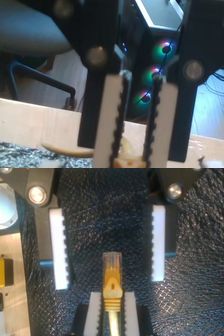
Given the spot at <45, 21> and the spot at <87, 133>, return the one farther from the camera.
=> the spot at <45, 21>
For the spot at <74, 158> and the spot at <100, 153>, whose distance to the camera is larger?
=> the spot at <74, 158>
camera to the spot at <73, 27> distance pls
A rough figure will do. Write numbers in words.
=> one hundred twenty-eight millimetres
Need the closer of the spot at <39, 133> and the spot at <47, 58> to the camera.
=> the spot at <39, 133>
